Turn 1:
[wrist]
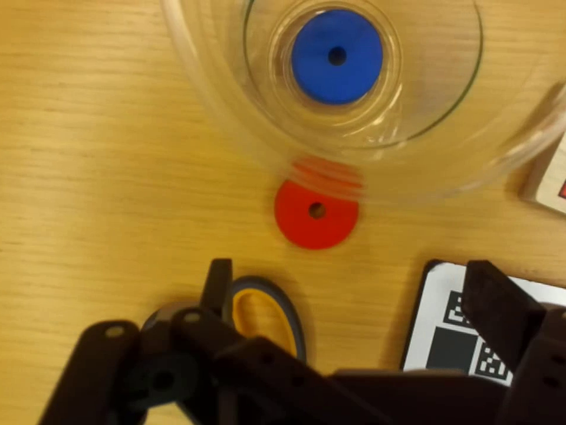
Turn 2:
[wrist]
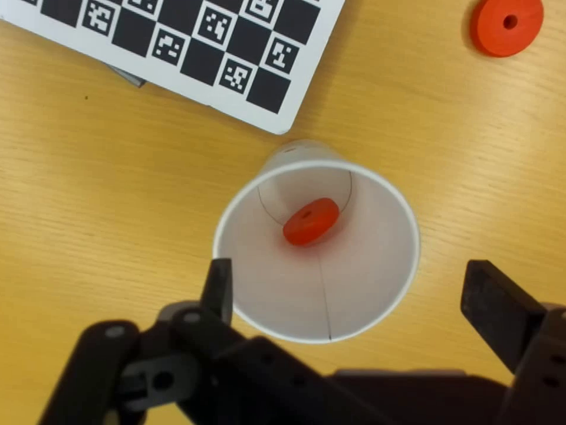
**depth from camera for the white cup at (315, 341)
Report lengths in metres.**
0.198

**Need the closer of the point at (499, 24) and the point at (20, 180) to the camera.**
point at (499, 24)

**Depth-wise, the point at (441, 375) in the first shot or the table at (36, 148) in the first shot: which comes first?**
point at (441, 375) in the first shot

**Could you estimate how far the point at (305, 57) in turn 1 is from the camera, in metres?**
0.175

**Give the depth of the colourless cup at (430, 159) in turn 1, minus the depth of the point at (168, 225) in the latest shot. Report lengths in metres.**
-0.102

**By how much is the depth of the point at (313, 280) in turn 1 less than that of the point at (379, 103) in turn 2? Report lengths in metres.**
0.067

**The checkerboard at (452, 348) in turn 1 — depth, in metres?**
0.201

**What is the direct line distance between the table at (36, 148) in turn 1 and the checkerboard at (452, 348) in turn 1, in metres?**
0.210

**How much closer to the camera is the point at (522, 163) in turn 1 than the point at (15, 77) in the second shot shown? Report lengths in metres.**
0.067

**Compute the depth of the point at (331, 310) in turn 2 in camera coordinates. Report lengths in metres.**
0.212

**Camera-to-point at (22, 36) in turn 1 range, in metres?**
0.185

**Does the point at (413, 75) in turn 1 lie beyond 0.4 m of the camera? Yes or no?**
no

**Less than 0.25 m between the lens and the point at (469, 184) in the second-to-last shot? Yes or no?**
yes

